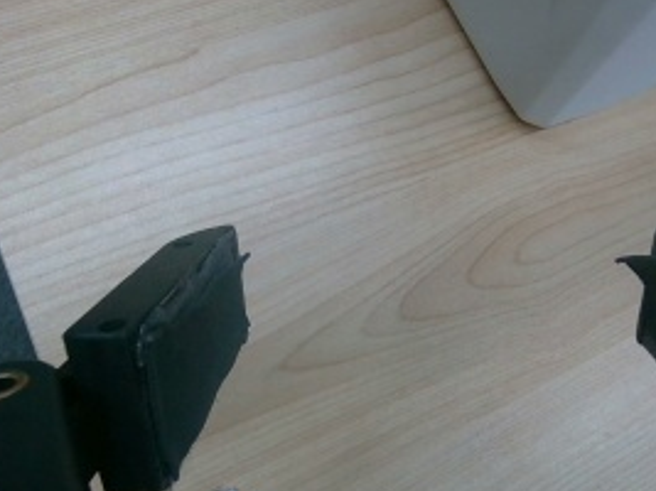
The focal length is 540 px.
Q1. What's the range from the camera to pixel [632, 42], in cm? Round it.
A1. Close to 16 cm.

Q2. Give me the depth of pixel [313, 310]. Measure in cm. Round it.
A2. Close to 20 cm.

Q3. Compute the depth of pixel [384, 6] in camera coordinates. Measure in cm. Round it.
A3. Somewhere near 24 cm.

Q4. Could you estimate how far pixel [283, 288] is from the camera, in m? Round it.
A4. Close to 0.20 m.

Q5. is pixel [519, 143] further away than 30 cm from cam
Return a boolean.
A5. False

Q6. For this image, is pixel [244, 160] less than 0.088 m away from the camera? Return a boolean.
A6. False

